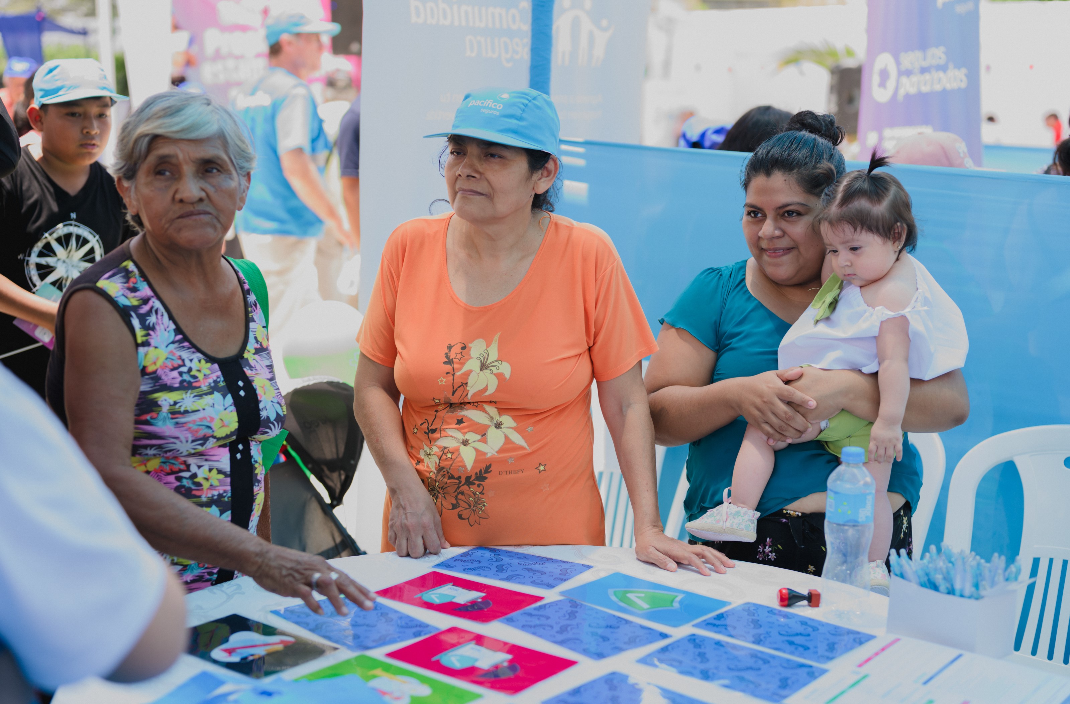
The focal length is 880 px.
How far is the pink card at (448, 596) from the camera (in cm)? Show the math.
Endpoints: (375, 592), (541, 598)
Actual span ≈ 33.7 cm
Apparent span = √((541 - 375)² + (598 - 592)²) = 166 px
Depth = focal length × actual span / apparent span = 880 × 33.7 / 166 = 178.7 cm
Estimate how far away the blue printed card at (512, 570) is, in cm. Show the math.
Endpoints: (435, 565), (590, 567)
Actual span ≈ 34.9 cm
Apparent span = √((590 - 435)² + (567 - 565)²) = 155 px
Depth = focal length × actual span / apparent span = 880 × 34.9 / 155 = 198.1 cm
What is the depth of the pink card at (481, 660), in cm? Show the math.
Endpoints: (386, 655), (574, 663)
Actual span ≈ 32.1 cm
Apparent span = √((574 - 386)² + (663 - 655)²) = 188 px
Depth = focal length × actual span / apparent span = 880 × 32.1 / 188 = 150.3 cm
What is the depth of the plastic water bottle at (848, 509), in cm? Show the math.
Endpoints: (853, 446), (845, 583)
Actual span ≈ 30.1 cm
Apparent span = √((853 - 845)² + (583 - 446)²) = 137 px
Depth = focal length × actual span / apparent span = 880 × 30.1 / 137 = 193.3 cm
